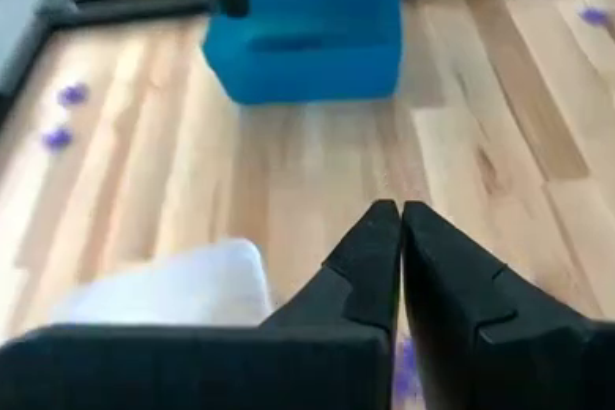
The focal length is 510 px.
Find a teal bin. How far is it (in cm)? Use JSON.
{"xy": [324, 33], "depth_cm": 56.1}
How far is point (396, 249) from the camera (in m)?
0.080
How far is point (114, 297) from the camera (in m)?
0.318
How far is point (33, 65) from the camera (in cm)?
57.7
